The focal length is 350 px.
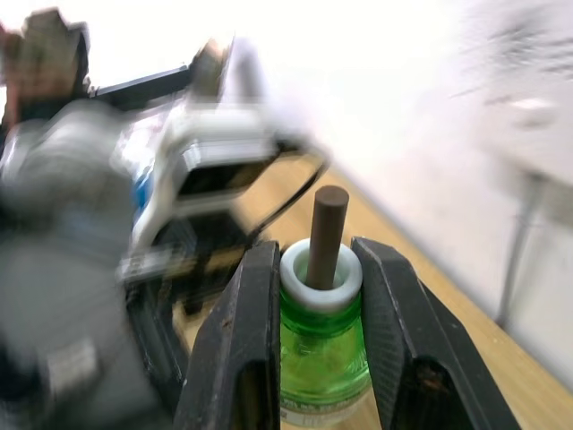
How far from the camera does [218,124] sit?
0.454ft

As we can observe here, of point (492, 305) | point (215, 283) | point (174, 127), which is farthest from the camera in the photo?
point (492, 305)

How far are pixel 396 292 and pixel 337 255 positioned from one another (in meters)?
0.016

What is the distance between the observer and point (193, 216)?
163 mm

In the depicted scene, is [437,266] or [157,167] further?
[437,266]

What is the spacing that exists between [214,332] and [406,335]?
0.035m

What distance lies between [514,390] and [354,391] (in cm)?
25.9

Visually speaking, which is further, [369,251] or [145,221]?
[145,221]

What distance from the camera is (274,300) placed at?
0.233ft

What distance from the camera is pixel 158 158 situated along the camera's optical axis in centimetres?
14.2

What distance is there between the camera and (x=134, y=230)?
160mm

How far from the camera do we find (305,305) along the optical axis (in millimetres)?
83

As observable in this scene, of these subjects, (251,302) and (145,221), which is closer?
(251,302)

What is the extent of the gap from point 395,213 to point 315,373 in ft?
1.358

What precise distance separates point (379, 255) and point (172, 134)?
91 millimetres

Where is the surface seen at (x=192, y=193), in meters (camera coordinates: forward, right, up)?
(0.150, -0.042, 0.009)

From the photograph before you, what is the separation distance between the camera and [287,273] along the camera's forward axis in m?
0.086

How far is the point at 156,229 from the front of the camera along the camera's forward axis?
0.157 meters

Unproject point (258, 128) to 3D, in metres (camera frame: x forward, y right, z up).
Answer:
(0.147, -0.013, 0.036)

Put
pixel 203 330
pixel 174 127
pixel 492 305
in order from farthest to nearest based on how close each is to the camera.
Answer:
1. pixel 492 305
2. pixel 174 127
3. pixel 203 330

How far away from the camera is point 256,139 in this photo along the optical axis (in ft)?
0.474

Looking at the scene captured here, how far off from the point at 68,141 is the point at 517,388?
38.5cm

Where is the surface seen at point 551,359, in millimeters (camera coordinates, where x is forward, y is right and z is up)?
(291, 221, -122)
